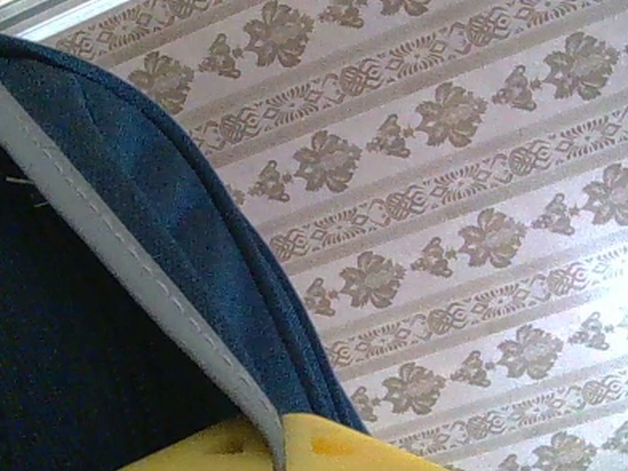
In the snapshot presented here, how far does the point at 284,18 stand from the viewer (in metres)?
0.628

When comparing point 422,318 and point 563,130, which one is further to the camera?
point 422,318

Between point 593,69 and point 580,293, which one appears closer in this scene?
point 593,69

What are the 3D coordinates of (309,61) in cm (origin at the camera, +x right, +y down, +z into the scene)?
(-0.5, -17.9, 63.9)

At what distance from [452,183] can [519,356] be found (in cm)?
21.6

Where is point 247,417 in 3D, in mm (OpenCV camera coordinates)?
(-9, 24, 82)

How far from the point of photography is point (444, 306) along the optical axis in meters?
0.709

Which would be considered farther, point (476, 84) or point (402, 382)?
point (402, 382)

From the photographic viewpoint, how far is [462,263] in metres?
0.696

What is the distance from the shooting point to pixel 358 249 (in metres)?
0.693

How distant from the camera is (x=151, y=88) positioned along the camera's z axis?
0.649m

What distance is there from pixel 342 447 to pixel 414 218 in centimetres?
61.3

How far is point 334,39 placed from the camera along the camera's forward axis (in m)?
0.633

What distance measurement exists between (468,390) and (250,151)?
0.370 meters

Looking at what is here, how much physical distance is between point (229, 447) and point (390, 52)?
60.1 cm

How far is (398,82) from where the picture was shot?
64.4cm

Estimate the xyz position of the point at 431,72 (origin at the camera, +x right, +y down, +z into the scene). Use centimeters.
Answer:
(11.9, -16.6, 64.1)

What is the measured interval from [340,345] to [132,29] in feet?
1.363

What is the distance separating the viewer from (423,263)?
69.6 cm

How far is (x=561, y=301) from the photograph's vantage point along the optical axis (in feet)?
2.315

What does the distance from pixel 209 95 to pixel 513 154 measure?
1.064 feet
